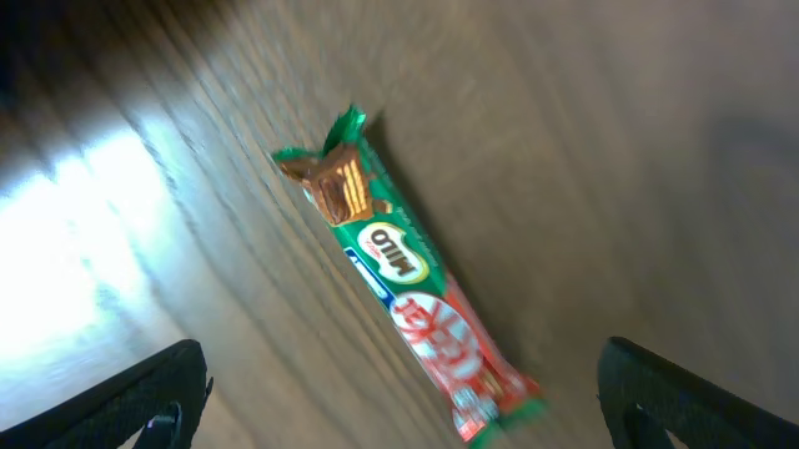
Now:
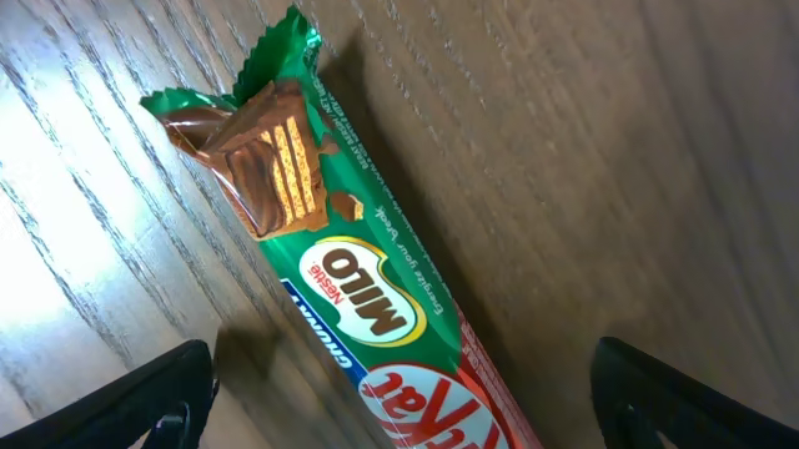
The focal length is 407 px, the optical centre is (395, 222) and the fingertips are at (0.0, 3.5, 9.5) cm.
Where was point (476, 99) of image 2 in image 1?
[450, 146]
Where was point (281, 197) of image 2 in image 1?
[348, 202]
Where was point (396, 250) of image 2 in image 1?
[409, 229]
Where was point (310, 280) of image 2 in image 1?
[364, 246]
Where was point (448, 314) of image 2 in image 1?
[440, 267]
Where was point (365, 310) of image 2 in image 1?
[394, 263]
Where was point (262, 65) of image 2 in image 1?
[335, 134]
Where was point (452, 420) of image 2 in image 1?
[444, 326]
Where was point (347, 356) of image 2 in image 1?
[384, 289]
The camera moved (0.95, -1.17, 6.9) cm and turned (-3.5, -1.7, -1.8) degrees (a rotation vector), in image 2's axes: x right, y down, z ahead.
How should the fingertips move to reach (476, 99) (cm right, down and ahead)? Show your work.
Same point in image 1: (450, 146)
Lens distortion: small
With the camera's turn undone = (450, 146) rotated by (3.5, 1.7, 1.8) degrees = (466, 122)
Parallax in y = 122 - 99 = 23 px
Pixels from centre = 122 - 222 = -100 px
Depth = (focal length * move down - pixels from centre * move ahead) / parallax = (407 * (-1.17) - (-100) * 6.9) / 23 = (-476.19 - (-690)) / 23 = 213.81 / 23 = 9.3 cm
Right of the camera = (x - centre x) * depth / focal length = (476 - 395) * 9.3 / 407 = 1.9 cm
Down from the camera = (y - centre y) * depth / focal length = (99 - 222) * 9.3 / 407 = -2.8 cm
From the fingertips = (right, down, depth) - fingertips = (1.9, -2.8, 9.3) - (0.0, 3.5, 9.5) = (1.9, -6.3, -0.2) cm
Between the fingers? no
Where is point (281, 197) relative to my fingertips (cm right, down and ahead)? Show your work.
Same point in image 1: (348, 202)
Lens distortion: small
With the camera's turn undone = (348, 202) rotated by (3.5, 1.7, 1.8) degrees = (361, 176)
Parallax in x = 361 - 281 = 80 px
Pixels from centre = 361 - 395 = -34 px
Depth = (focal length * move right - pixels from centre * move ahead) / parallax = (407 * 0.95 - (-34) * 6.9) / 80 = (386.65 - (-234.6)) / 80 = 621.25 / 80 = 7.8 cm
Right of the camera = (x - centre x) * depth / focal length = (281 - 395) * 7.8 / 407 = -2.2 cm
Down from the camera = (y - centre y) * depth / focal length = (197 - 222) * 7.8 / 407 = -0.5 cm
From the fingertips = (right, down, depth) - fingertips = (-2.2, -0.5, 7.8) - (0.0, 3.5, 9.5) = (-2.2, -4.0, -1.7) cm
Between the fingers? no
